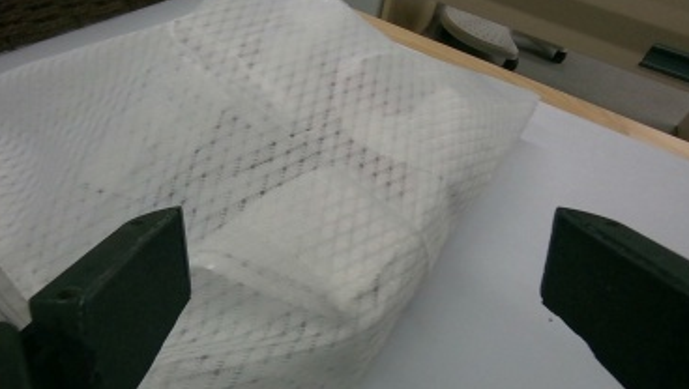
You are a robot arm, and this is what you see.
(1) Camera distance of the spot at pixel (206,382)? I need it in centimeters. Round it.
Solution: 15 cm
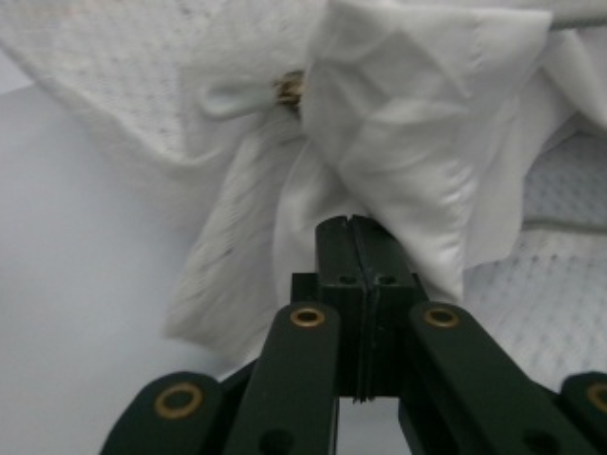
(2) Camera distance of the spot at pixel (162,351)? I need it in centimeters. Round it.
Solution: 14 cm
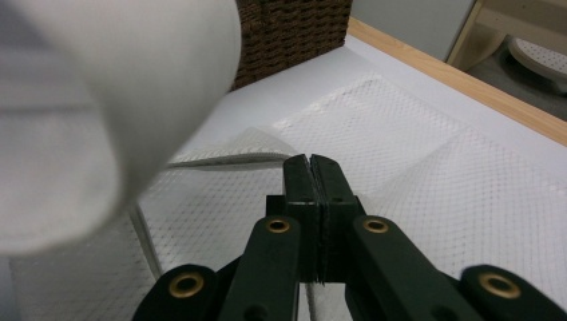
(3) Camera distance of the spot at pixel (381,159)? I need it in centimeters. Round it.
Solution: 28 cm
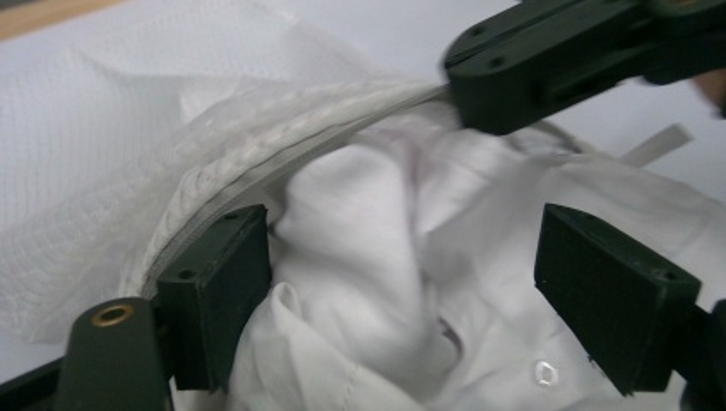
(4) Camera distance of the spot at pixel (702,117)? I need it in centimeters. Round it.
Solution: 27 cm
